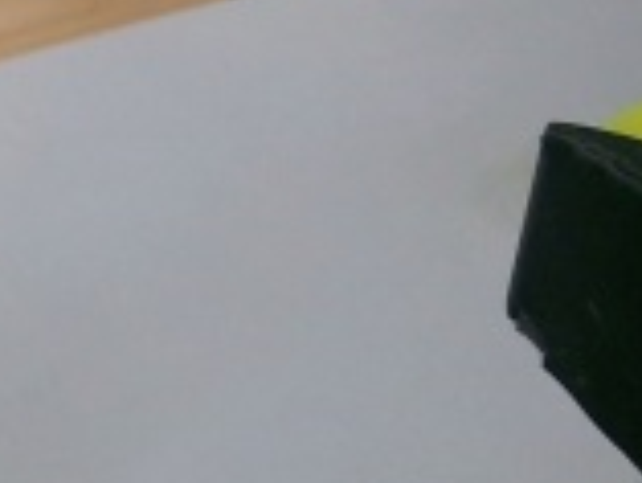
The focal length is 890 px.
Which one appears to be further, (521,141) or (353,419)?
(521,141)

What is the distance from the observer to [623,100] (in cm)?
53.7

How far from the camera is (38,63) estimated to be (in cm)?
40.1

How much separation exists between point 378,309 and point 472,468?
0.07 metres

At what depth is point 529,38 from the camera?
560 mm

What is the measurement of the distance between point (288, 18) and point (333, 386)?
251mm

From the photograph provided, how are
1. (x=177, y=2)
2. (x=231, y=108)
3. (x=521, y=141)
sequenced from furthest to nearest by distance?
(x=177, y=2), (x=521, y=141), (x=231, y=108)

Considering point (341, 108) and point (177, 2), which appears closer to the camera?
point (341, 108)

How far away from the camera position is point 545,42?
1.837 ft

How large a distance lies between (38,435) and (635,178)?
0.715ft

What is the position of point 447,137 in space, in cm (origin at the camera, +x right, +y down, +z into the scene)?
(5.8, -5.0, 45.5)

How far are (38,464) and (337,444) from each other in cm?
9.8

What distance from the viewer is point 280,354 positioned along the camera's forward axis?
0.32 metres

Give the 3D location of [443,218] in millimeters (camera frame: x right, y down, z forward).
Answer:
(50, -10, 407)

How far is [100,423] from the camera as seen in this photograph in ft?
0.90

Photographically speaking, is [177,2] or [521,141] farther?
[177,2]

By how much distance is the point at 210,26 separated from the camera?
46.8cm

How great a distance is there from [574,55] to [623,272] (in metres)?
0.49

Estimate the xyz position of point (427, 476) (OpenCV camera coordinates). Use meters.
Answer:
(0.033, 0.076, 0.302)

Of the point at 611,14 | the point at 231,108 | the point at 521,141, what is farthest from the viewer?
the point at 611,14

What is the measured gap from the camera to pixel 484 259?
393 mm

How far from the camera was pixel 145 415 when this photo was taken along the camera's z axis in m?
0.28

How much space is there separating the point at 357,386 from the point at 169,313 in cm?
7.0
